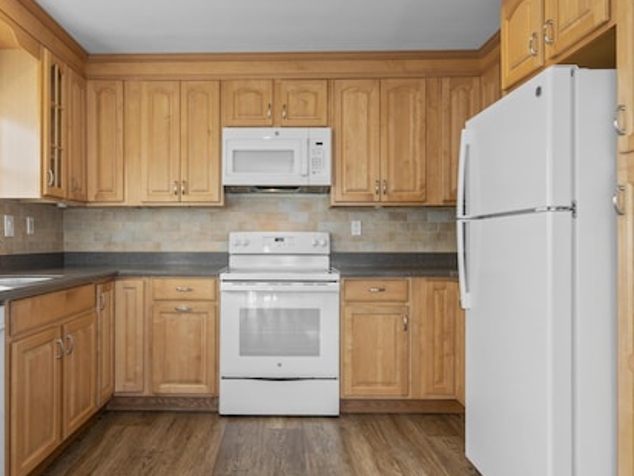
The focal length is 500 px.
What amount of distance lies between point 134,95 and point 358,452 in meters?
2.72

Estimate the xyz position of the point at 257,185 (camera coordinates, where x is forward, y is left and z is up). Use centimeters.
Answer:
(339, 42, 36)

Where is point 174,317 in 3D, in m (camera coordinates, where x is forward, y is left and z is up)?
(3.18, 0.94, -0.52)

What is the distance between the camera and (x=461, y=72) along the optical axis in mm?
3525

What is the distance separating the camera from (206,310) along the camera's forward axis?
319cm

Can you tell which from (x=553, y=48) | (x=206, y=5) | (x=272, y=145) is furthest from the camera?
(x=272, y=145)

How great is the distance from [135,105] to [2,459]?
2406 millimetres

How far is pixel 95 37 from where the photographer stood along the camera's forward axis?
10.1 feet

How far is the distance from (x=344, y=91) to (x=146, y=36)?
4.43 feet

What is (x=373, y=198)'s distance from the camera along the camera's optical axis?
11.5 ft

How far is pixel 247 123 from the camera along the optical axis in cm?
344

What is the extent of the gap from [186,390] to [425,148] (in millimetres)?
2307

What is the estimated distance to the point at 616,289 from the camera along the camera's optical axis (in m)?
1.68

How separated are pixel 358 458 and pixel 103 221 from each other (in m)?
2.48

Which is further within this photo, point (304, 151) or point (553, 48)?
point (304, 151)

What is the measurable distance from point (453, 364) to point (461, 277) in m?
1.11

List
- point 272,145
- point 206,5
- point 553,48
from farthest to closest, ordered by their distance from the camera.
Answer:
point 272,145 > point 206,5 > point 553,48

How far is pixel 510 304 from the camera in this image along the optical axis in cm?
196

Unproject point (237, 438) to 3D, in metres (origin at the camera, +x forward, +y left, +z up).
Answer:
(2.75, 0.45, -1.13)

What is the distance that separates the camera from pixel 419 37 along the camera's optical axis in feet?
10.6

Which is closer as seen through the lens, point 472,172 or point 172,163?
point 472,172

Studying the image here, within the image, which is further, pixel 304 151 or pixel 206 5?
pixel 304 151

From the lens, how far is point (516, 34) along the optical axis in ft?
7.94
